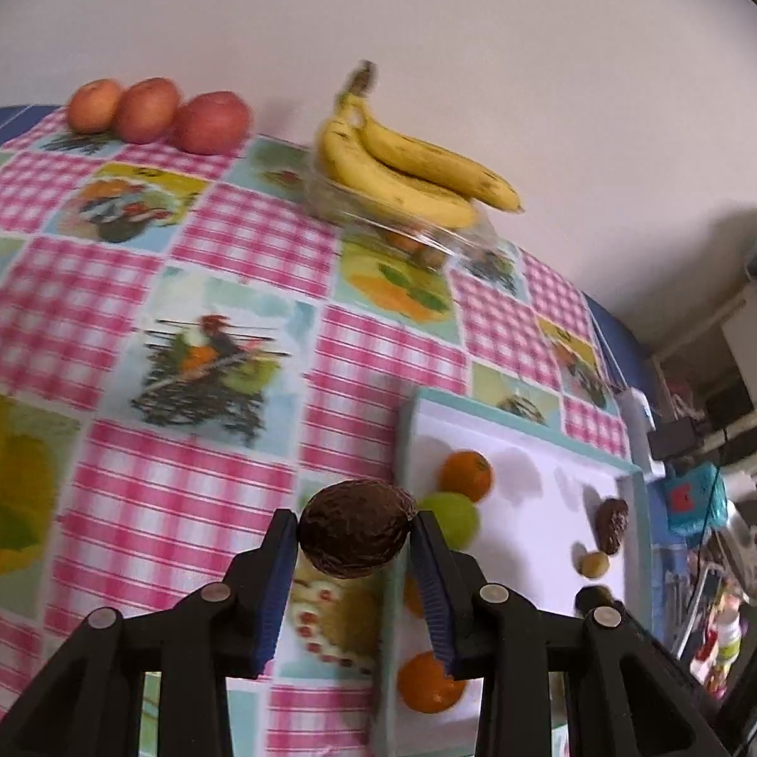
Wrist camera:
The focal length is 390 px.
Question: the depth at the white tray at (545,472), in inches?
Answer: Looks like 11.9 in.

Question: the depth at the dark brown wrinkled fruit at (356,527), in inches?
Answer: Looks like 4.4 in.

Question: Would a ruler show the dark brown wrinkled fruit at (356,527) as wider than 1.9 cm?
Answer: yes

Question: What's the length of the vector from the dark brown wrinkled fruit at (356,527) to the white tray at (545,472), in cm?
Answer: It's about 25.3 cm.

